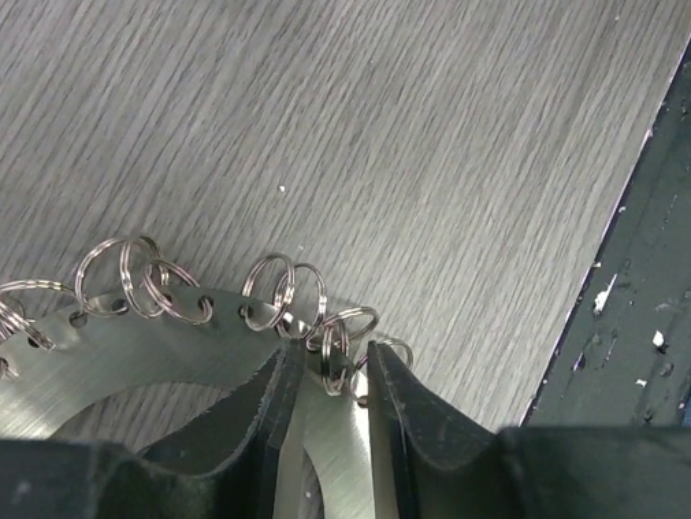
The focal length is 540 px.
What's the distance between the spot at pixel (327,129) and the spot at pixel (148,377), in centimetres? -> Roughly 9.0 centimeters.
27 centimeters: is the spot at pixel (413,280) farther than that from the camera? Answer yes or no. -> No.
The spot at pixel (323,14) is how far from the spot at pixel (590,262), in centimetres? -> Roughly 12.2 centimeters.
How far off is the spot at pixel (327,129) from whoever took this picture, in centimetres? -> Roughly 16.7 centimeters.
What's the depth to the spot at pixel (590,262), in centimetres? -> Roughly 18.8 centimeters.
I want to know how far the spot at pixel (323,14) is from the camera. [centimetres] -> Roughly 16.9 centimeters.
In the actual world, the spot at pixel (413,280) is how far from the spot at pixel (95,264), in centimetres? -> Roughly 9.4 centimeters.
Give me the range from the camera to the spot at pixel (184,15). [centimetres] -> Roughly 15.8 centimeters.
